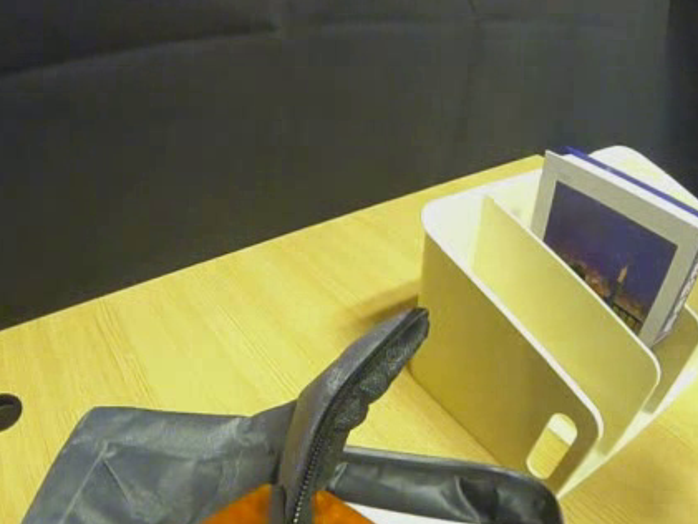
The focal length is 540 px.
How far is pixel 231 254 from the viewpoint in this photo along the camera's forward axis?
706mm

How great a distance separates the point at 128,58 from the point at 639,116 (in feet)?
4.212

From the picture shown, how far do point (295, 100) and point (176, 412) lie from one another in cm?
41.9

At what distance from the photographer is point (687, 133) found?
1188mm

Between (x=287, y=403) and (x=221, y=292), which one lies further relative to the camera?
(x=221, y=292)

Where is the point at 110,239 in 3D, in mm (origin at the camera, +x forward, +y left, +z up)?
(567, 275, 31)

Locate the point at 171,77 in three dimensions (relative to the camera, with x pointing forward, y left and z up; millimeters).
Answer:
(489, 175, 217)

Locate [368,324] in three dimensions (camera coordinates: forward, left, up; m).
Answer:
(0.601, -0.024, -0.080)

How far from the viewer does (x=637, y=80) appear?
1.131m

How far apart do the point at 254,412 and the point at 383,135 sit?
1.546ft

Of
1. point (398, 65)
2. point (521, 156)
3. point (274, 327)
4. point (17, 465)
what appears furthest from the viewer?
point (521, 156)

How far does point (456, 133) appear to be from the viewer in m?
0.844

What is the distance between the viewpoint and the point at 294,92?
59.5cm

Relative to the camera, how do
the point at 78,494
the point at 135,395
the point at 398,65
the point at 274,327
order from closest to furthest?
the point at 78,494
the point at 135,395
the point at 274,327
the point at 398,65

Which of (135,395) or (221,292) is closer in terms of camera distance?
(135,395)

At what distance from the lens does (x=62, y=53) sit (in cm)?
39.9

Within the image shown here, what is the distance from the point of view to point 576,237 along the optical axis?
1.432 ft

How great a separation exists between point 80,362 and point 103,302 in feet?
0.367

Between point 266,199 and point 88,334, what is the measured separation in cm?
29.6

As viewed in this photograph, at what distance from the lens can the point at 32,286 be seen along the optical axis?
1.752 ft

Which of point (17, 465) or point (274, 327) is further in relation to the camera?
point (274, 327)

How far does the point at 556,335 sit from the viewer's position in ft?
1.451

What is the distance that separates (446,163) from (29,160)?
25.54 inches
